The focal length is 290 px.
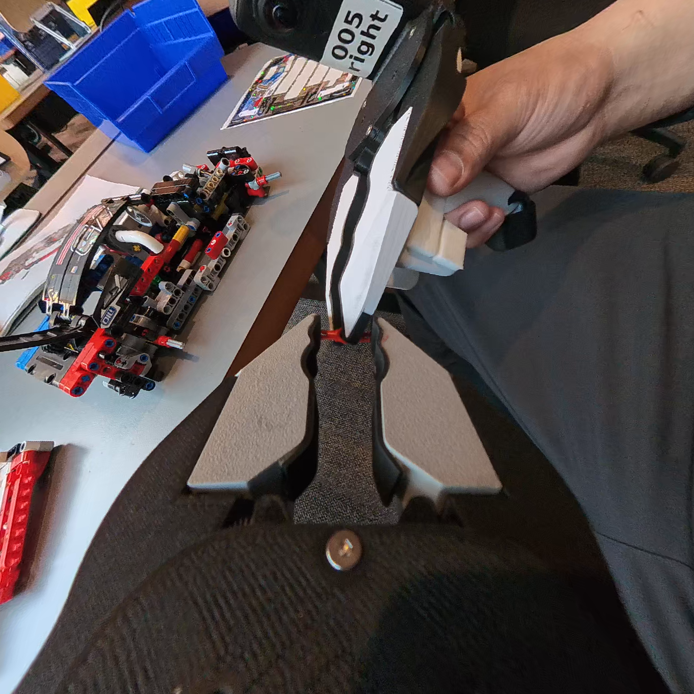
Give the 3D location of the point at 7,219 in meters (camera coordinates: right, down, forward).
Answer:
(-0.668, -0.252, 0.573)

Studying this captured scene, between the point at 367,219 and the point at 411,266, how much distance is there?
1.22 inches

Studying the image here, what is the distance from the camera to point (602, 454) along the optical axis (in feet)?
0.606

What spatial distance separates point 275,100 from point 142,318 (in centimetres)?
33.4

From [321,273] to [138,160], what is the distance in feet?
1.254

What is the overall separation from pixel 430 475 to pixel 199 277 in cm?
23.0

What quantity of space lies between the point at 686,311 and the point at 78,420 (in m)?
0.440

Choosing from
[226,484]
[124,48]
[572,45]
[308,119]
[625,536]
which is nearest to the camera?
[226,484]

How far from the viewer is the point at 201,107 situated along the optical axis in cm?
46.5

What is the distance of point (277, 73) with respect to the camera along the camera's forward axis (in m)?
0.406

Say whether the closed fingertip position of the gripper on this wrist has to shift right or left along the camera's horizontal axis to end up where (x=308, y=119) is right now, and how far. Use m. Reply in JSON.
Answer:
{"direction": "left", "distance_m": 0.042}

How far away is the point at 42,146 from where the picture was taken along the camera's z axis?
2.610 metres

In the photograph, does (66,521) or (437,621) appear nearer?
(437,621)

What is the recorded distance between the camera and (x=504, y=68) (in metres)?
0.146

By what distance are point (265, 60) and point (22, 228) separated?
51.1 cm

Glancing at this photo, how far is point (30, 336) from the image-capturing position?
0.172m

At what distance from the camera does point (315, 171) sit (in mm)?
266

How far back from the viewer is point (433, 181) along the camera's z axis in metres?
0.132

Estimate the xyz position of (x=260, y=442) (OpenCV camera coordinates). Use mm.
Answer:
(-22, 24, 73)

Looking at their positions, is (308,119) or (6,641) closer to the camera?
(6,641)

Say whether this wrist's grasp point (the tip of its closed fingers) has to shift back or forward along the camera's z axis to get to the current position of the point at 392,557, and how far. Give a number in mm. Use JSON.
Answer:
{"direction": "back", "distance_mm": 103}

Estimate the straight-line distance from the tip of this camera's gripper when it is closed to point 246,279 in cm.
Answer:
12.2

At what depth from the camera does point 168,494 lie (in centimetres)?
6.2

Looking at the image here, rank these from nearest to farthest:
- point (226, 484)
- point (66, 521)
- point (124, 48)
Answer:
point (226, 484), point (66, 521), point (124, 48)

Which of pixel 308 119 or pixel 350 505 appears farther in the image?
pixel 350 505

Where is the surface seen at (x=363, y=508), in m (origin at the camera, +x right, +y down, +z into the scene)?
(0.044, 0.420, 0.758)

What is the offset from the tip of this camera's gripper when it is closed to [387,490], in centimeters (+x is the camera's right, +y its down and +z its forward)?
(1.1, 5.2, -7.6)
